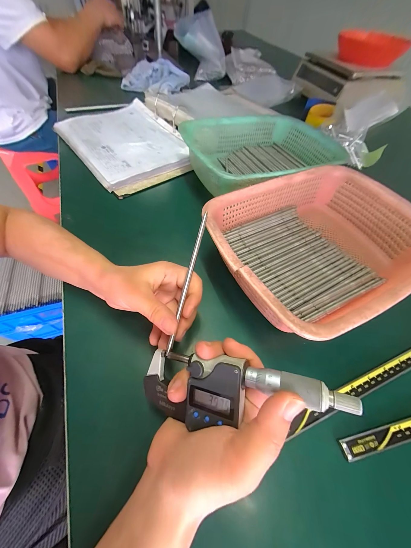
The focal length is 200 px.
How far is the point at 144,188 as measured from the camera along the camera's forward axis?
15.42 inches

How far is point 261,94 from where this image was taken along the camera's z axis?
2.282ft

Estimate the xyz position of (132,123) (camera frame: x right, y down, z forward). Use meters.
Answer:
(-0.181, -0.375, 0.489)

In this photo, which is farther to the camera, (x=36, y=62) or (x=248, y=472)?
(x=36, y=62)

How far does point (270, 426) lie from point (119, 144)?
0.552 m

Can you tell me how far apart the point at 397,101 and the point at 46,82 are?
1207 mm

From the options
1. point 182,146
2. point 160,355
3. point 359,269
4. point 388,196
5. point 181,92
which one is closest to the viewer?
point 160,355

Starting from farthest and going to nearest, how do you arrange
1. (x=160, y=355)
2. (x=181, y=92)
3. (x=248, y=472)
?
1. (x=181, y=92)
2. (x=160, y=355)
3. (x=248, y=472)

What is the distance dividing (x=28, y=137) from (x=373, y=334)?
4.155 feet

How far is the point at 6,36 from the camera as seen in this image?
0.556 metres

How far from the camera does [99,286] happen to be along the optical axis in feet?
0.665

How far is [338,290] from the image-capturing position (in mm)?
244

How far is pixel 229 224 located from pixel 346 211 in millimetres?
221

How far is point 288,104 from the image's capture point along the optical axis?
0.684 meters

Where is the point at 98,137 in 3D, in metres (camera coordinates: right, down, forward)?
(-0.241, -0.309, 0.443)

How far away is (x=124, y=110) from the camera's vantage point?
0.522 metres

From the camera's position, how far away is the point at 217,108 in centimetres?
58.0

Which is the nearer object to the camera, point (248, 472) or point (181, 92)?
point (248, 472)

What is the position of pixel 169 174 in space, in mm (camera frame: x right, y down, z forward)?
(-78, -214, 420)

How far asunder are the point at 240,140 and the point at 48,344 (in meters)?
0.605

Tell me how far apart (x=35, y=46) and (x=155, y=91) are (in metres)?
0.414

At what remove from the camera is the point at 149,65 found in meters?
0.653

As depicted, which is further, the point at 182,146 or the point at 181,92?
the point at 181,92
